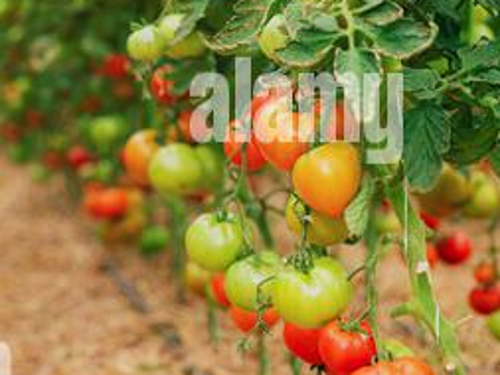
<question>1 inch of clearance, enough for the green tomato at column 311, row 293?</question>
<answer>no</answer>
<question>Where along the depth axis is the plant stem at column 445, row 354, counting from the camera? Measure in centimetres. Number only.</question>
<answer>144.9</answer>
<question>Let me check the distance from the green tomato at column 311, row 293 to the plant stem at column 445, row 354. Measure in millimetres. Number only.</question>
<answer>145</answer>
